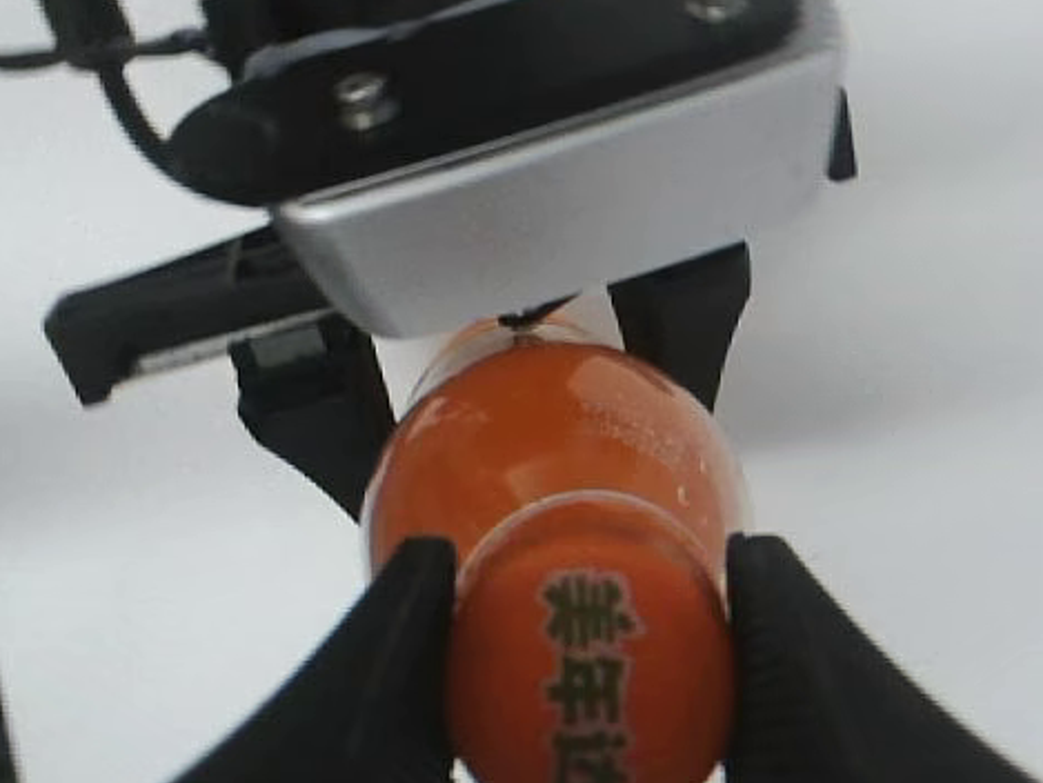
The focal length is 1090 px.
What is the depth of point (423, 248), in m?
0.129
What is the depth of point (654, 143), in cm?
12.9
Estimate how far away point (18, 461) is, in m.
0.320
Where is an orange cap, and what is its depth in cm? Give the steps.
Position in the image: (592, 650)
Edge pixels: (450, 666), (732, 666)
Size in pixels = 732 − 450 = 282 px
True size ≈ 2.7 cm
Distance from the camera = focal length × true size / size in pixels = 1090 × 2.7 / 282 = 10.4 cm
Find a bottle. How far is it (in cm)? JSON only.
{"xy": [539, 450], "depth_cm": 14.7}
